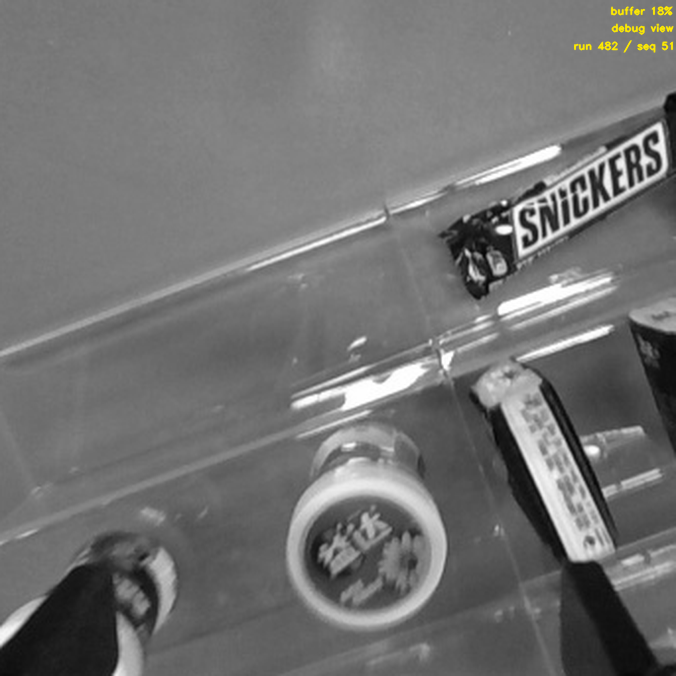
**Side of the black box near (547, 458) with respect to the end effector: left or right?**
Right.

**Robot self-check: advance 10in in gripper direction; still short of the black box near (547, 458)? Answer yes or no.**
No.

